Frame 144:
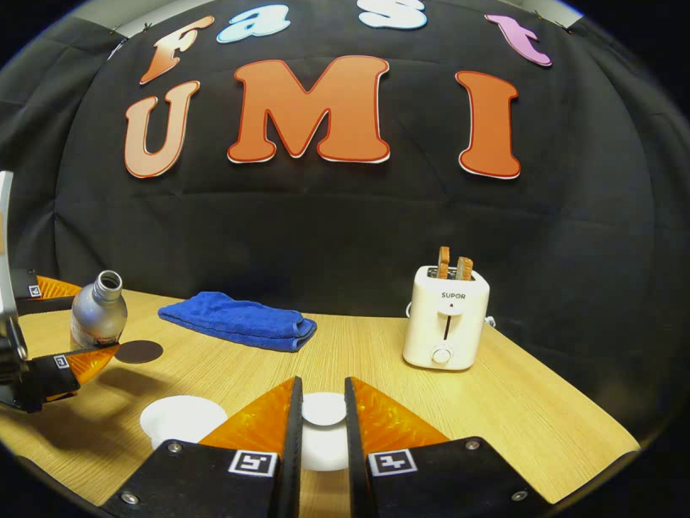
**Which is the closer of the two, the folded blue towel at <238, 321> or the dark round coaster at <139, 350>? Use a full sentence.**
Between the folded blue towel at <238, 321> and the dark round coaster at <139, 350>, the one closer to the camera is the dark round coaster.

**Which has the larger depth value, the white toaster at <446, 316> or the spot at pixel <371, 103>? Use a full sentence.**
Of the white toaster at <446, 316> and the spot at pixel <371, 103>, the more distant from the viewpoint is the spot at pixel <371, 103>.

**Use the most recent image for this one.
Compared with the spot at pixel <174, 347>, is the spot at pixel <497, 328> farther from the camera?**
yes

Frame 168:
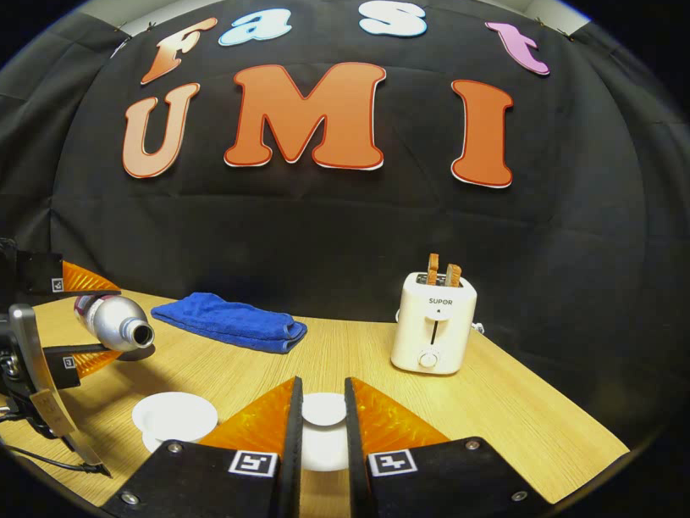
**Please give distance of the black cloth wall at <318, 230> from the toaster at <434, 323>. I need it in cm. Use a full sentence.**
Between the black cloth wall at <318, 230> and the toaster at <434, 323>, the distance is 32.0 centimetres.

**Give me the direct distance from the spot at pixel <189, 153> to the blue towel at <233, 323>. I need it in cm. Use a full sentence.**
From the spot at pixel <189, 153> to the blue towel at <233, 323> it is 46.1 centimetres.

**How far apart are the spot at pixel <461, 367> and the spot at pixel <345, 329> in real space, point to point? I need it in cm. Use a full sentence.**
The spot at pixel <461, 367> and the spot at pixel <345, 329> sit about 28.4 centimetres from each other.

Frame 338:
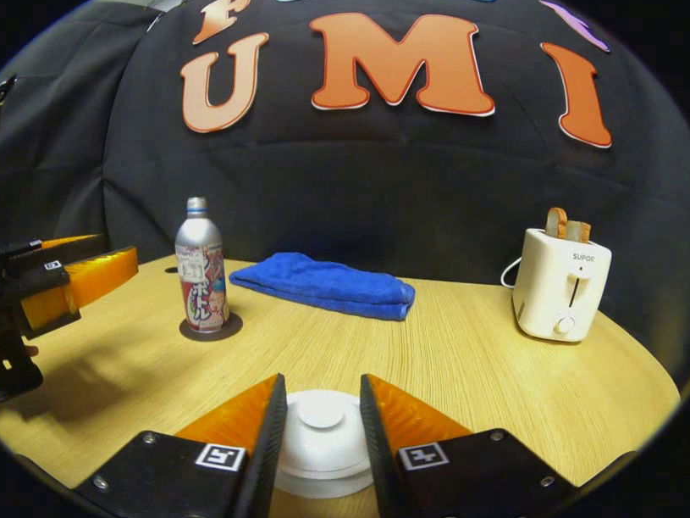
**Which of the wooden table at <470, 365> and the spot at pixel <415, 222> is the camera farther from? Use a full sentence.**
Comparing how far the wooden table at <470, 365> and the spot at pixel <415, 222> are from the camera, the farther is the spot at pixel <415, 222>.

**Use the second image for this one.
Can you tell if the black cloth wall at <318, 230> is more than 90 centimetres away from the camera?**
no

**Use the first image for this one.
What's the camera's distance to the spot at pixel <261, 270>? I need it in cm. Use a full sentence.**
The distance between the camera and the spot at pixel <261, 270> comes out to 58.7 centimetres.

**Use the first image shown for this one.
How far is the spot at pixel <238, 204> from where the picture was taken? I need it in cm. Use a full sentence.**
From the look of it, the spot at pixel <238, 204> is 54.2 centimetres from the camera.

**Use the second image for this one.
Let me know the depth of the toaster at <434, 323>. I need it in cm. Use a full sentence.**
The camera depth at the toaster at <434, 323> is 35.9 centimetres.

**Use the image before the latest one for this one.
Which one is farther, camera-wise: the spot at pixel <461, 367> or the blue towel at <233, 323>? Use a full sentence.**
Of the spot at pixel <461, 367> and the blue towel at <233, 323>, the camera is farther from the blue towel at <233, 323>.

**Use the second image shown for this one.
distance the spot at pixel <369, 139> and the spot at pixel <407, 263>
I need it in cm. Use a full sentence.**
The estimated distance from the spot at pixel <407, 263> to the spot at pixel <369, 139> is 30.4 centimetres.

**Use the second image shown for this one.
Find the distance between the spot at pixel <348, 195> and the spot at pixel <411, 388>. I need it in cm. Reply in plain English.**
Straight-line distance, the spot at pixel <348, 195> to the spot at pixel <411, 388>: 41.3 centimetres.

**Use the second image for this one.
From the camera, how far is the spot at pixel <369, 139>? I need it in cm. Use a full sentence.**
The distance from the camera to the spot at pixel <369, 139> is 48.9 centimetres.

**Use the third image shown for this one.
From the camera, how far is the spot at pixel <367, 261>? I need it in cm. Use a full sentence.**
The spot at pixel <367, 261> is at a depth of 56.7 centimetres.

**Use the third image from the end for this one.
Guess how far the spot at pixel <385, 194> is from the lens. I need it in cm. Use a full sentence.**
Looking through the camera, the spot at pixel <385, 194> is about 51.2 centimetres away.

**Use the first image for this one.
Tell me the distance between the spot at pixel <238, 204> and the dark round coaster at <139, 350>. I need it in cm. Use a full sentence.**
Going straight from the spot at pixel <238, 204> to the dark round coaster at <139, 350> covers 40.2 centimetres.

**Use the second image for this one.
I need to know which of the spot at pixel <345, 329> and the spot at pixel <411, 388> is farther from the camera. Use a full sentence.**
Given the spot at pixel <345, 329> and the spot at pixel <411, 388>, the farther one from the lens is the spot at pixel <345, 329>.

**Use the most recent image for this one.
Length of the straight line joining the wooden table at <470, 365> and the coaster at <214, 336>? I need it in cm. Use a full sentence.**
The Euclidean distance from the wooden table at <470, 365> to the coaster at <214, 336> measures 33.4 centimetres.

